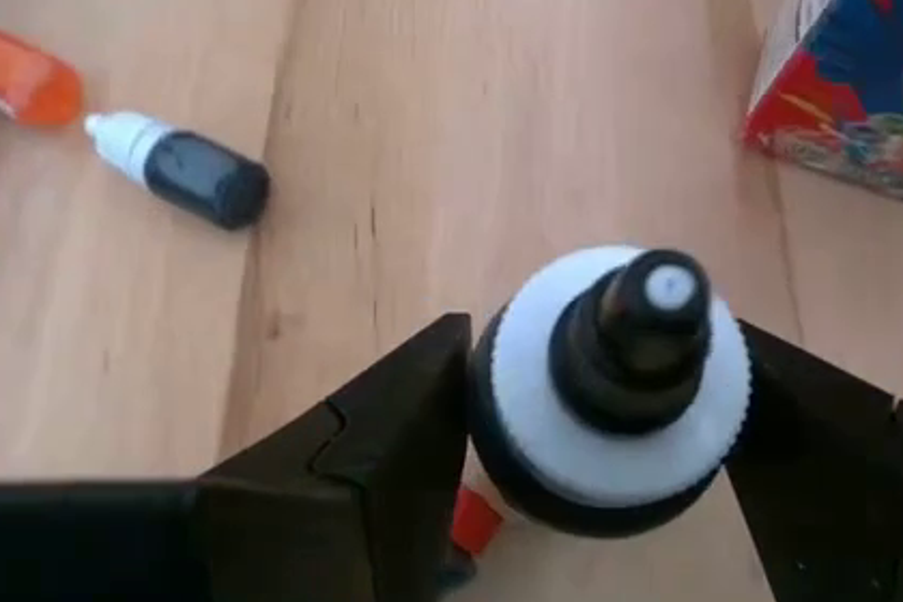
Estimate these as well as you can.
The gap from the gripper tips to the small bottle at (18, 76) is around 0.163 m.
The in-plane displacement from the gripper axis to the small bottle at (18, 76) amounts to 0.139 m left and 0.032 m up.
